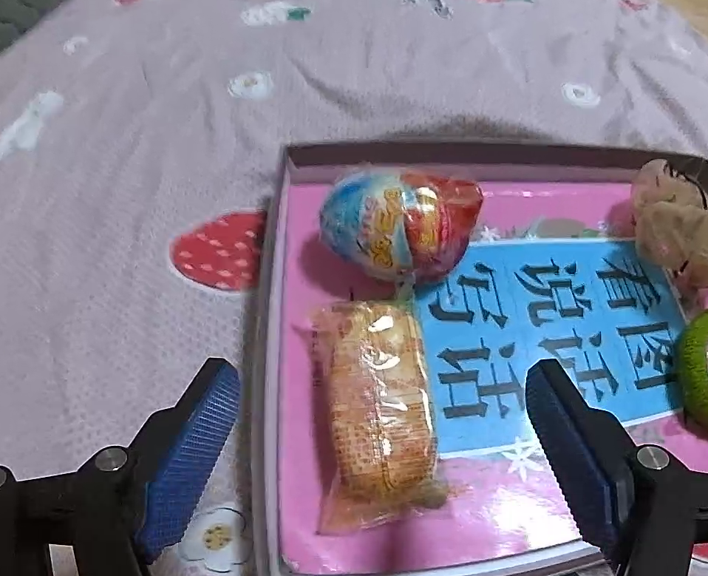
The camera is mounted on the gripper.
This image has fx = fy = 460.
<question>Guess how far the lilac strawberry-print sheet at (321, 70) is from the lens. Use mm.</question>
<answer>I'd say 335 mm.</answer>
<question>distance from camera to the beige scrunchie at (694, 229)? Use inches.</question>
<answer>It's 7.8 in away.</answer>
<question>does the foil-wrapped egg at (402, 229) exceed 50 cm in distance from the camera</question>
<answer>no</answer>
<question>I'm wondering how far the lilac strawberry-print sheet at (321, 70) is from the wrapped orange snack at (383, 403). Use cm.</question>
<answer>Somewhere around 27.4 cm.</answer>
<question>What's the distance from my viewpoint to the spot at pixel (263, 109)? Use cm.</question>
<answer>About 30.9 cm from the camera.</answer>
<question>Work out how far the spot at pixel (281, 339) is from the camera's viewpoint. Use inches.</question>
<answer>It's 8.4 in away.</answer>
